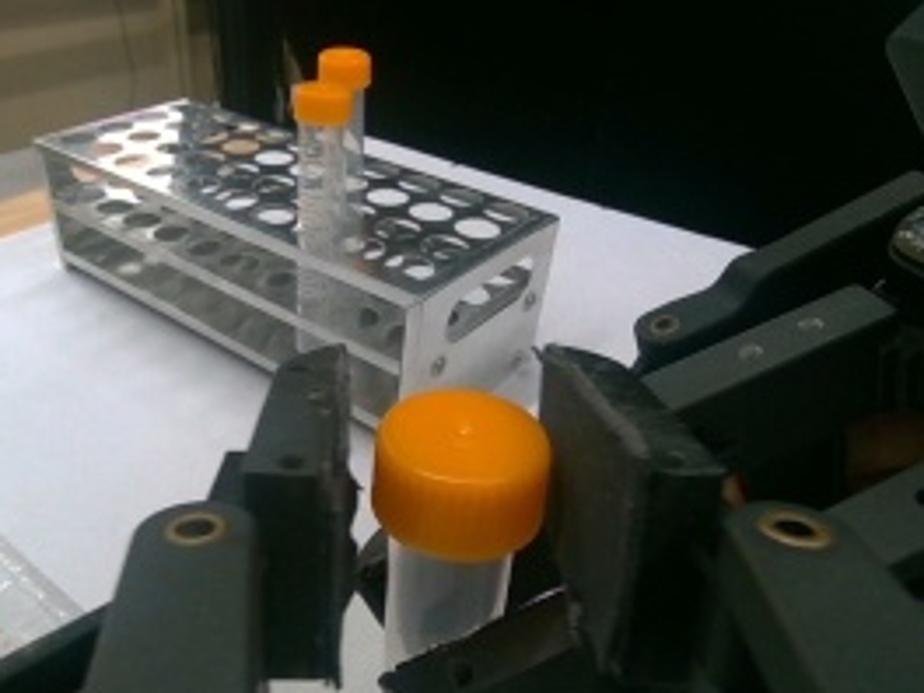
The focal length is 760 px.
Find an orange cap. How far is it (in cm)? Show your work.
Location: (463, 460)
Endpoints: (376, 463), (542, 487)
Size in pixels = √((542 - 376)² + (487 - 463)²) = 168 px
Real size ≈ 2.0 cm
Distance = focal length × real size / size in pixels = 760 × 2.0 / 168 = 9.0 cm
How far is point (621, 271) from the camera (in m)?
0.443
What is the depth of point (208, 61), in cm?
180.2
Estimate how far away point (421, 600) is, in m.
0.097
